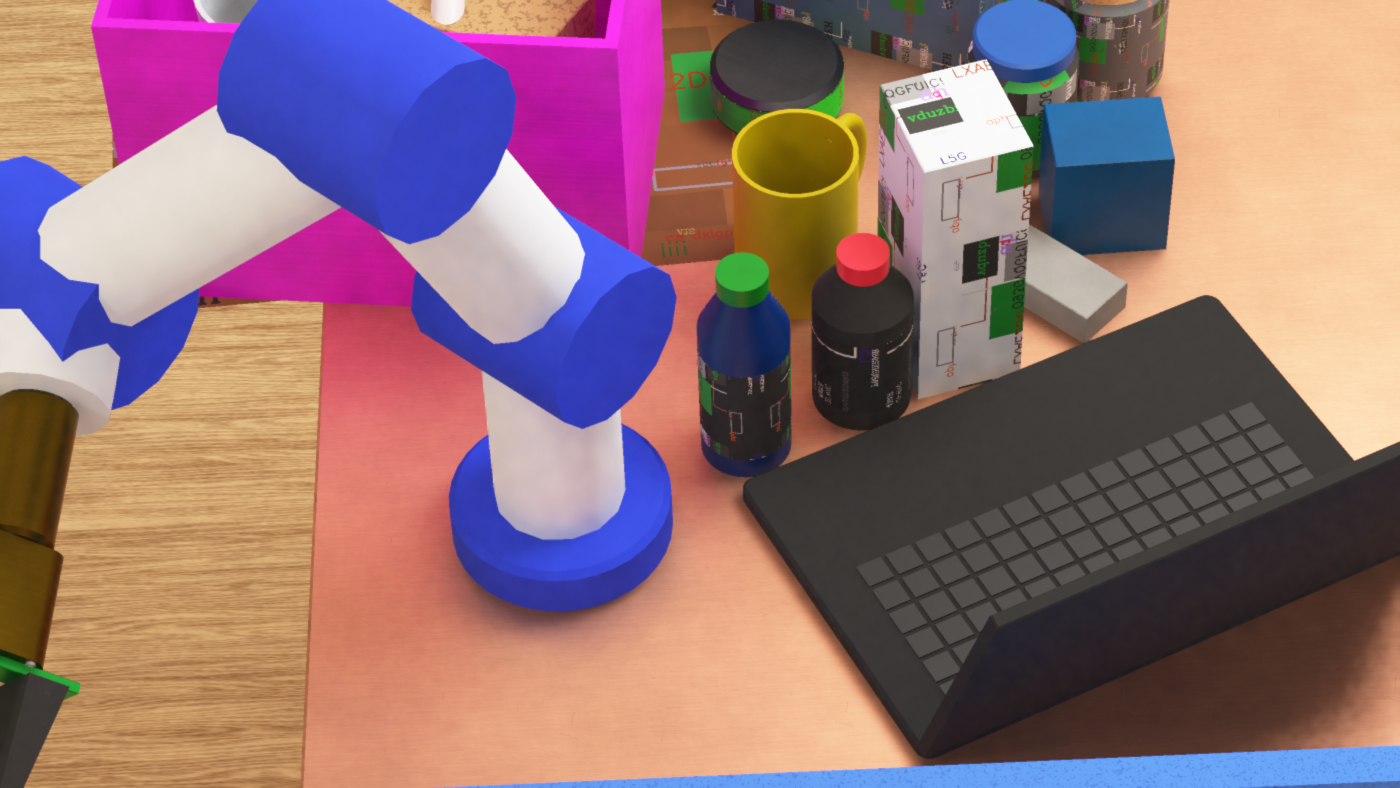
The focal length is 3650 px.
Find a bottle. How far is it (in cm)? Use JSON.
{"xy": [862, 336], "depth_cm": 208.1}
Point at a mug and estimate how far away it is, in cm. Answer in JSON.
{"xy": [797, 196], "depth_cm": 212.5}
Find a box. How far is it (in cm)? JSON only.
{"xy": [957, 221], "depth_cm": 205.4}
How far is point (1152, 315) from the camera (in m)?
2.183
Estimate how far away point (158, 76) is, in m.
2.092
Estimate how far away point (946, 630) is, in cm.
202.4
